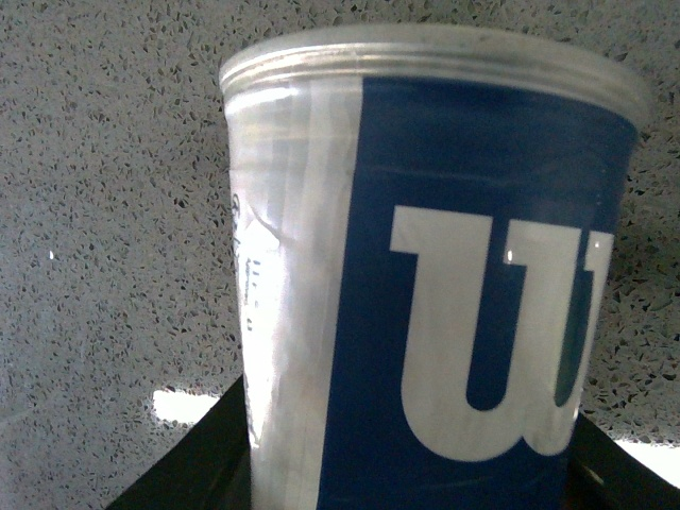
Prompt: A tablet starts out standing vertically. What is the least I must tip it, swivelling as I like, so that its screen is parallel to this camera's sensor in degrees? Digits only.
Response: 68

